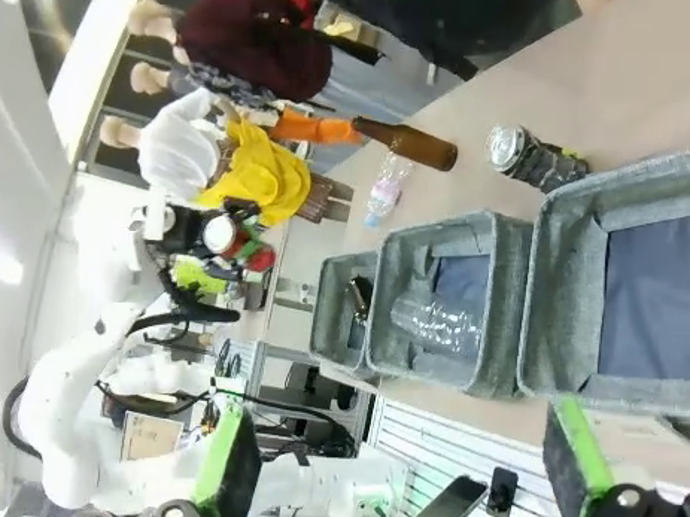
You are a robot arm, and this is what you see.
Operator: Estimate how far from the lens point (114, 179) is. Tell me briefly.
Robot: The distance between the lens and point (114, 179) is 578.5 cm.
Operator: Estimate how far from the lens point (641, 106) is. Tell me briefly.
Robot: The distance between the lens and point (641, 106) is 54.1 cm.
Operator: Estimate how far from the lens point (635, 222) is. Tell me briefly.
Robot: The distance between the lens and point (635, 222) is 50.5 cm.
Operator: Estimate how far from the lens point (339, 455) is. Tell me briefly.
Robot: The distance between the lens and point (339, 455) is 259.2 cm.
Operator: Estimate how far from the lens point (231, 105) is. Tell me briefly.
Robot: The distance between the lens and point (231, 105) is 259.7 cm.
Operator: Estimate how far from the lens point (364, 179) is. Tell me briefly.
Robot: The distance between the lens and point (364, 179) is 132.9 cm.
